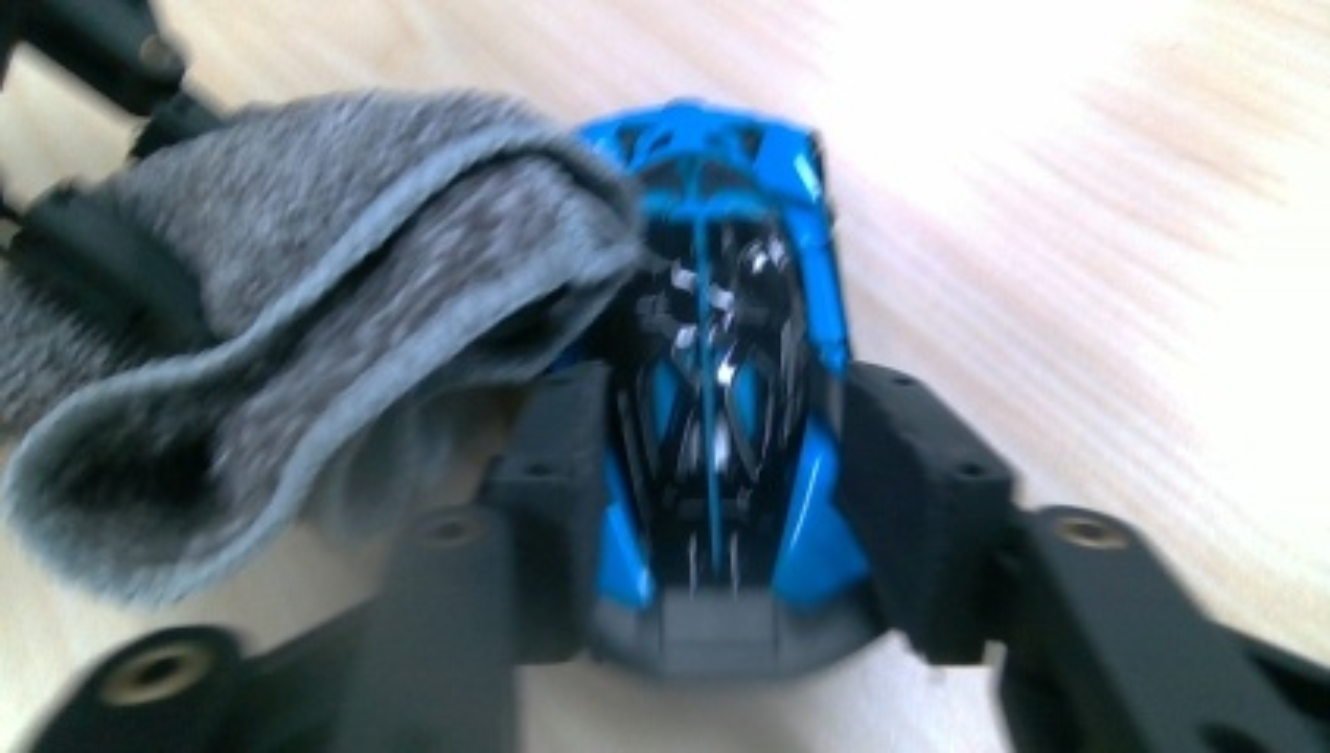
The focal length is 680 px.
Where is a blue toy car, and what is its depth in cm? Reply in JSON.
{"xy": [732, 556], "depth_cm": 9.6}
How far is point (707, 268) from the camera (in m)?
0.133
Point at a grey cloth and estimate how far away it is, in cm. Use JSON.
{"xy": [381, 221], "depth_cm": 10.2}
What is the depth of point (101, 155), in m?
0.200
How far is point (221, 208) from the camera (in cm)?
12.0
